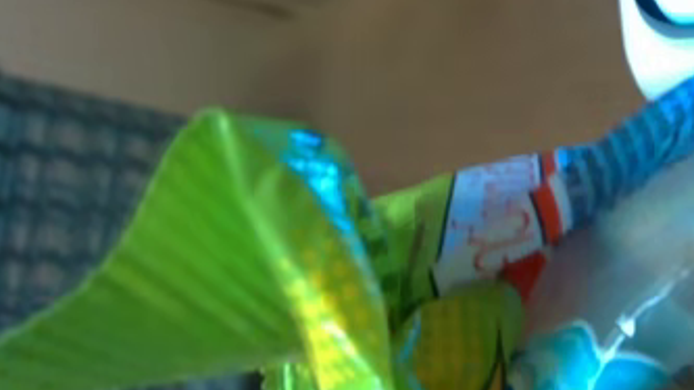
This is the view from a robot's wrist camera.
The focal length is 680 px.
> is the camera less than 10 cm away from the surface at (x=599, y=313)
Yes.
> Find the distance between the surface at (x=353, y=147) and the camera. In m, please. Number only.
0.496
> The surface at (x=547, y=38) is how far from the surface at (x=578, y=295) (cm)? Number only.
24.6
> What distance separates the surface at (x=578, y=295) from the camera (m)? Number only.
0.076
